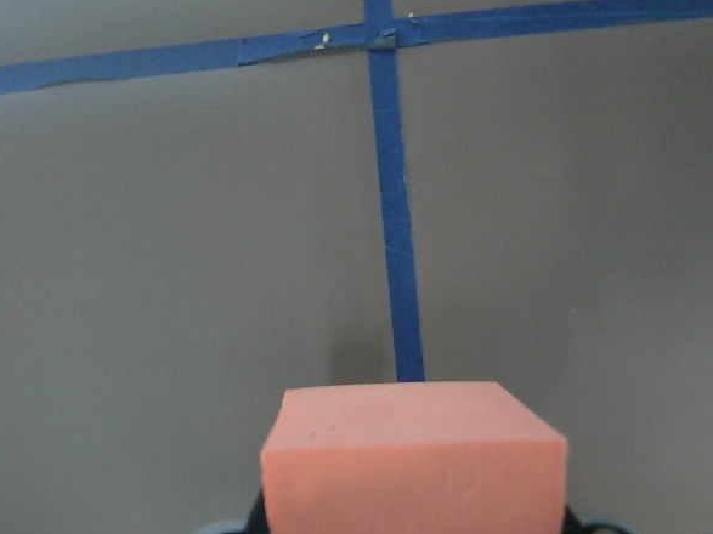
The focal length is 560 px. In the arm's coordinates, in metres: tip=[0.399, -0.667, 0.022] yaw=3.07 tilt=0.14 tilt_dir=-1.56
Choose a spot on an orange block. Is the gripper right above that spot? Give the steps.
Orange block: pixel (407, 476)
Where the gripper would land: (399, 483)
Gap right in the image ≈ 0.000 m
Gap up in the image ≈ 0.018 m
Image right, in the arm's axes = (cos(yaw), sin(yaw)) = (cos(3.07), sin(3.07)) = (-0.997, 0.072)
Image up, in the arm's axes = (-sin(yaw), cos(yaw)) = (-0.072, -0.997)
Move = gap right * image right + gap up * image up = 0.000 * (-0.997, 0.072) + 0.018 * (-0.072, -0.997) = (-0.001, -0.018) m
Target = tip + move = (0.399, -0.667) + (-0.001, -0.018) = (0.398, -0.685) m
Distance to move = sqrt((-0.001)^2 + (-0.018)^2) = 0.018 m
Lined up (within 0.02 m)? 0.018 < 0.02, so yes
